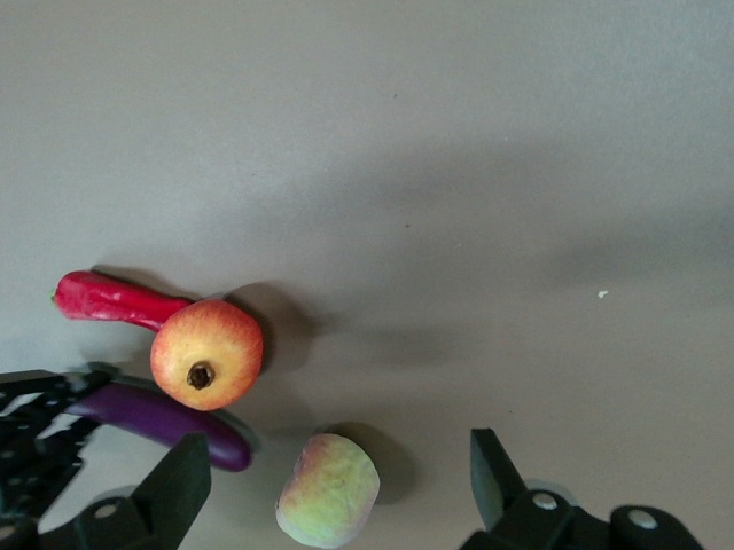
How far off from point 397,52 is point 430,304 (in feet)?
0.500

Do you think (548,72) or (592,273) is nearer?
(548,72)

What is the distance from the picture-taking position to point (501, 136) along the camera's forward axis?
0.243 m

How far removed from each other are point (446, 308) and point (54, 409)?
31.8 cm

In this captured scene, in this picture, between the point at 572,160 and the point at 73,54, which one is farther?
the point at 73,54

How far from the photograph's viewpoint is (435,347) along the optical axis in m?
0.301

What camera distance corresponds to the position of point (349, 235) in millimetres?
295

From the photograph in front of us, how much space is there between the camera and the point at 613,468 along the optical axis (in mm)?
284

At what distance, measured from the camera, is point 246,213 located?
317 mm

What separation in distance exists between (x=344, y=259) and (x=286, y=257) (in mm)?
45

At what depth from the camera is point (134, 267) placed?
370 mm

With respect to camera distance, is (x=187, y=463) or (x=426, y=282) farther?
(x=426, y=282)

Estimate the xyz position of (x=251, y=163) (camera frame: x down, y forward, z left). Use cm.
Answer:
(-7.7, 30.2, 8.0)

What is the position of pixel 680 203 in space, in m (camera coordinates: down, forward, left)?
(-0.037, 0.224, -0.158)

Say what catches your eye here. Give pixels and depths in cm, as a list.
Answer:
- peach [329, 490]: 30.8 cm

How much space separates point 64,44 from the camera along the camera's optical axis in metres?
0.322

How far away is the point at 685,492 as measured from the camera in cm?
27.3

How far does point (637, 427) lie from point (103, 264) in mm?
423
